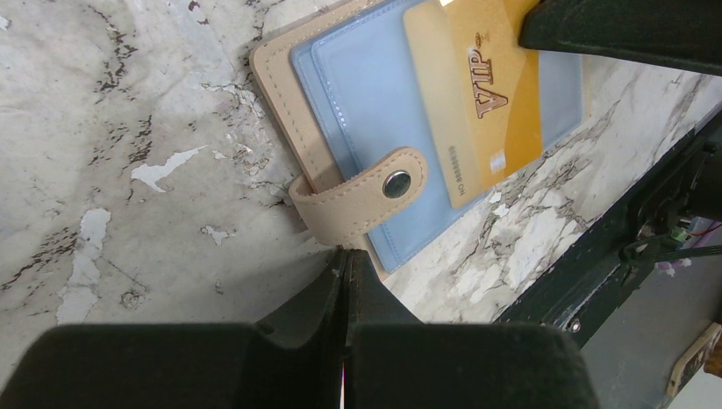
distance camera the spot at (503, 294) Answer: The spot at (503, 294) has a depth from the camera of 23.0 centimeters.
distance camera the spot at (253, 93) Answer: The spot at (253, 93) has a depth from the camera of 11.4 centimeters.
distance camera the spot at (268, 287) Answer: The spot at (268, 287) has a depth from the camera of 13.7 centimeters.
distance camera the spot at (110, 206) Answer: The spot at (110, 206) has a depth from the camera of 10.3 centimeters.
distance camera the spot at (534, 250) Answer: The spot at (534, 250) has a depth from the camera of 23.4 centimeters.
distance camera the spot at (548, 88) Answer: The spot at (548, 88) has a depth from the camera of 17.3 centimeters.
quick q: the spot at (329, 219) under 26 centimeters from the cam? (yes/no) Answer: Yes
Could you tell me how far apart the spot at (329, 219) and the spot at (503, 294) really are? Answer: The vector from the spot at (329, 219) to the spot at (503, 294) has a length of 15.6 centimeters.
